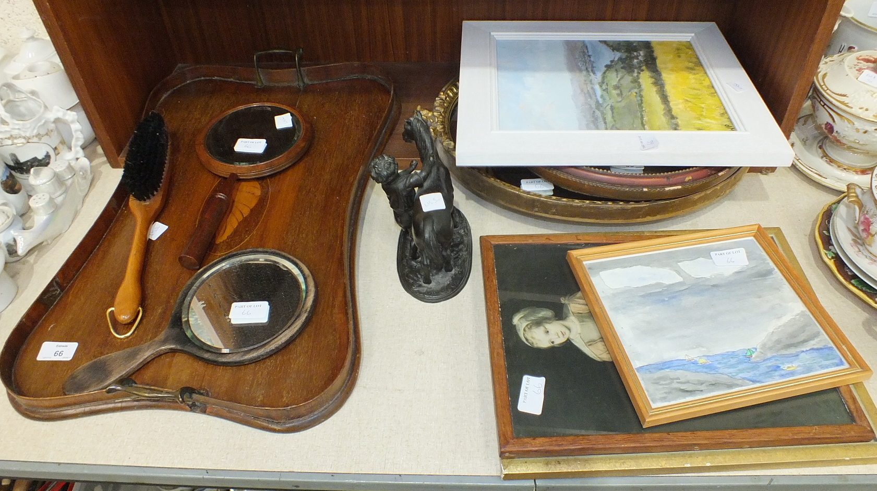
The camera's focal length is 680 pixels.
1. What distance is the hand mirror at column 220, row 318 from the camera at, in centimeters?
67.7 centimetres
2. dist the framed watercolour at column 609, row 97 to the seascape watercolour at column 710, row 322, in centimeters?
27.5 centimetres
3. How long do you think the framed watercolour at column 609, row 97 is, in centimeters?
35.3 centimetres
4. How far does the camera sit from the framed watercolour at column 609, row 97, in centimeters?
77.2 centimetres
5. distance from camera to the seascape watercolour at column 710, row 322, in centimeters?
66.9 centimetres
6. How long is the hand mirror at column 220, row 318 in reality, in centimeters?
27.2 centimetres
